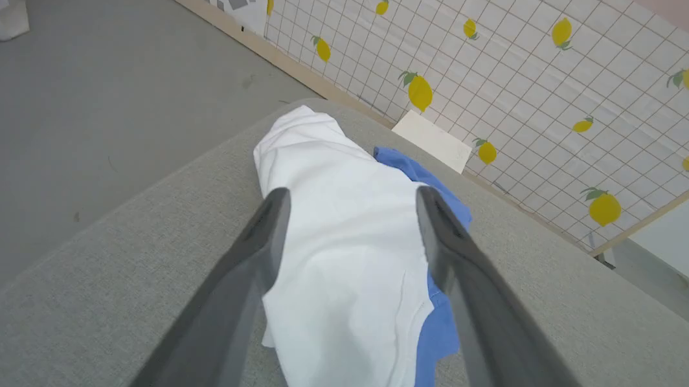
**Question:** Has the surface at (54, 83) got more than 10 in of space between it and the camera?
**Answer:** Yes

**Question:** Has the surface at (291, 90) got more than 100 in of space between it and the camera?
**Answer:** No

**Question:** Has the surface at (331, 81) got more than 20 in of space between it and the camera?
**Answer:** Yes

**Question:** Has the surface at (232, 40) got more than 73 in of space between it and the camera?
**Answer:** No

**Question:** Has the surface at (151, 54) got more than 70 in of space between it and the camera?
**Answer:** No

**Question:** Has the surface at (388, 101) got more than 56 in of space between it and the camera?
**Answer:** No

